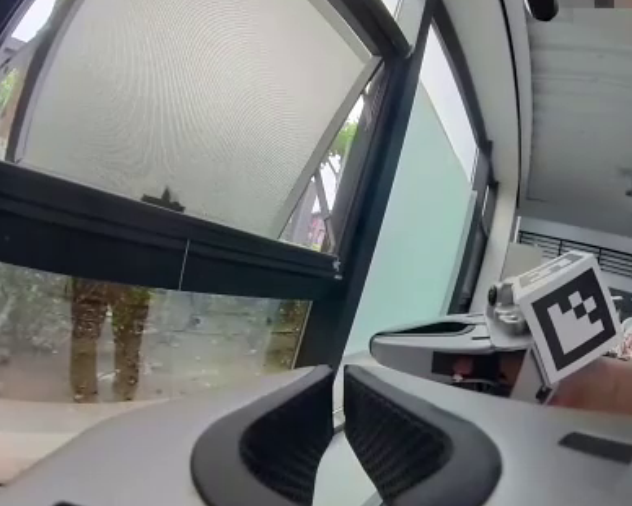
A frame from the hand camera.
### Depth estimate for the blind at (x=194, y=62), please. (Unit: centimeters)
That's 48.5 cm.

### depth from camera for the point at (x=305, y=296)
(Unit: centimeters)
Depth: 64.0 cm.

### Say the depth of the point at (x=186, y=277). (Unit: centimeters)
Roughly 40.7 cm from the viewpoint.

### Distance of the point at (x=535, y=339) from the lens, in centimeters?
Roughly 12.3 cm.

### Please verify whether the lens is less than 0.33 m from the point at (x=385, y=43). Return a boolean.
false

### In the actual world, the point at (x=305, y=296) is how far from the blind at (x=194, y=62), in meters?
It's about 0.661 m.

